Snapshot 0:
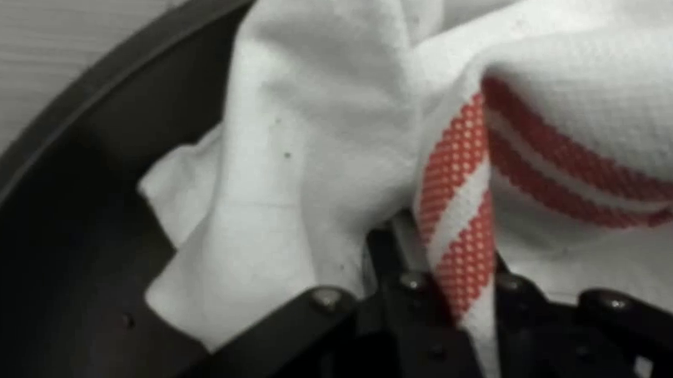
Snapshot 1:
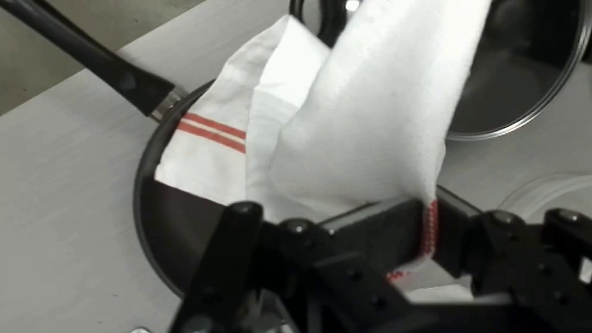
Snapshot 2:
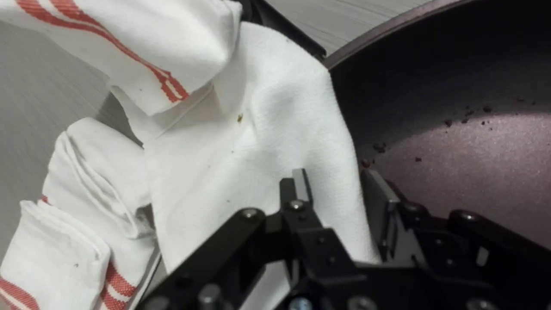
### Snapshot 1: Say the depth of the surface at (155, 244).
19.8in

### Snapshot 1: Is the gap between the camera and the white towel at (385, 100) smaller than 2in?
no

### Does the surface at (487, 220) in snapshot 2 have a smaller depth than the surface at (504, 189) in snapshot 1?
yes

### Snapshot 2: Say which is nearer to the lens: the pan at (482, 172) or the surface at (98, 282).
the pan at (482, 172)

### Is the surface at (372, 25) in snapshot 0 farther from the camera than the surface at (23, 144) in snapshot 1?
no

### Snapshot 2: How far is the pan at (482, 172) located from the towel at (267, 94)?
4.6in

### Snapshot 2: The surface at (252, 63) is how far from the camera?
6.4in

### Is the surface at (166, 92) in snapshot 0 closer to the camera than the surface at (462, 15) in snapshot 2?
no

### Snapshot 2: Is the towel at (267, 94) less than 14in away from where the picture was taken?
yes

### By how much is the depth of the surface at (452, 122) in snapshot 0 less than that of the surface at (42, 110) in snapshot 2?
9.3in

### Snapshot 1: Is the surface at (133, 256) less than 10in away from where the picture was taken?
no

